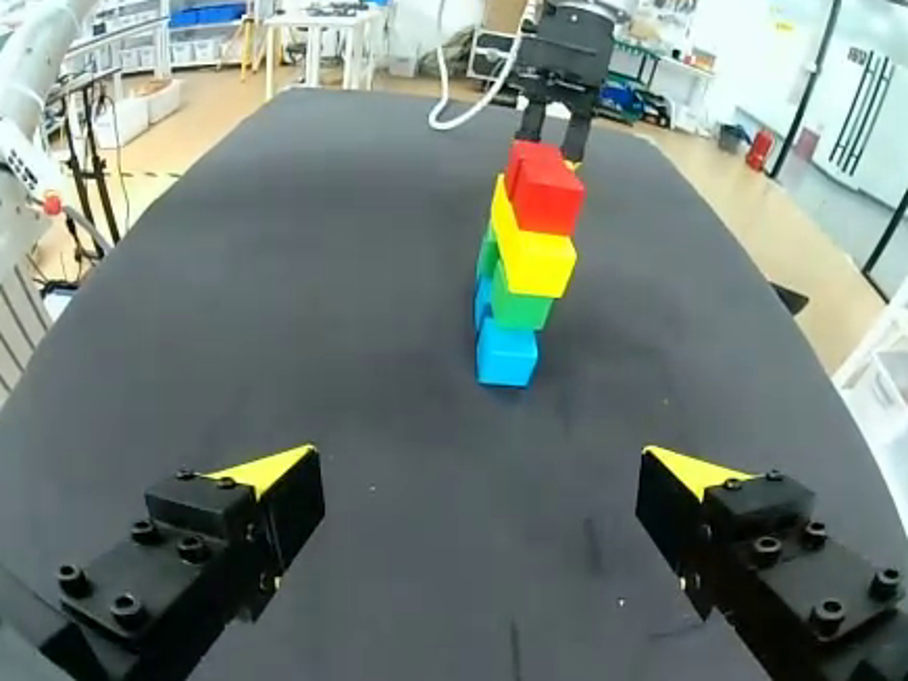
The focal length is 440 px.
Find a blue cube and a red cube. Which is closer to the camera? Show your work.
Blue cube: at (509, 350), depth ≈ 25.2 cm
Red cube: at (550, 190), depth ≈ 22.6 cm
Compare the depths: 22.6 < 25.2
Closer to the camera: red cube
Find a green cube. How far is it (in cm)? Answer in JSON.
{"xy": [513, 309], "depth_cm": 25.1}
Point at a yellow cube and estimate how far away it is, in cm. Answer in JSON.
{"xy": [540, 261], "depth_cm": 23.1}
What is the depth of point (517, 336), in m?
0.260
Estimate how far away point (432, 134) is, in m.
0.563
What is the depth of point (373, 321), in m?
0.288
